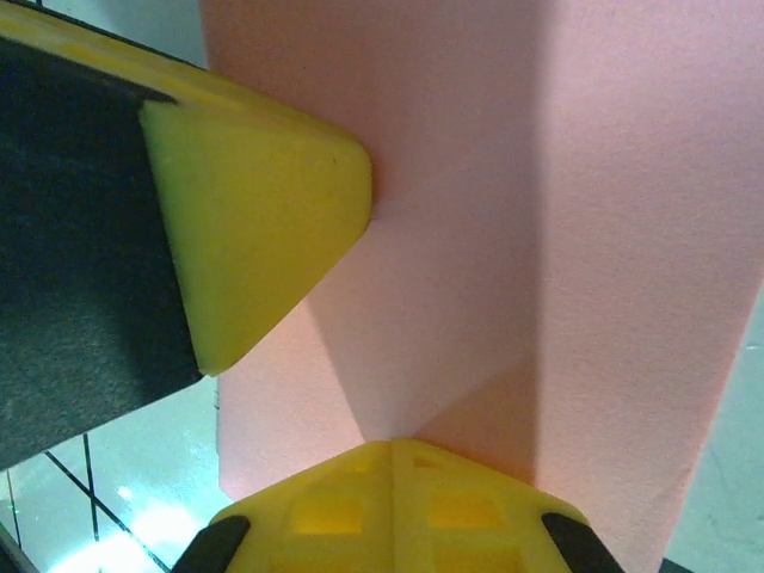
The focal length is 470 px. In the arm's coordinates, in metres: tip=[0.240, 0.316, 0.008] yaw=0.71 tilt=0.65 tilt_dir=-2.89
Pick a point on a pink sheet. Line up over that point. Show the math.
Pink sheet: pixel (537, 309)
Where the gripper would land: (396, 462)
Error right in the image ≈ 0.027 m
Error up in the image ≈ 0.035 m
Image right, in the arm's axes = (cos(yaw), sin(yaw)) = (cos(0.71), sin(0.71)) = (0.758, 0.652)
Image up, in the arm's axes = (-sin(yaw), cos(yaw)) = (-0.652, 0.758)
Move = error right × image right + error up × image up = 0.027 × (0.758, 0.652) + 0.035 × (-0.652, 0.758) = (-0.002, 0.044) m
Goal = tip + move = (0.240, 0.316) + (-0.002, 0.044) = (0.238, 0.360) m
Length of the move = √((-0.002)² + 0.044²) = 0.044 m
Already lined up (within 0.02 m)? 0.044 ≥ 0.02, so no
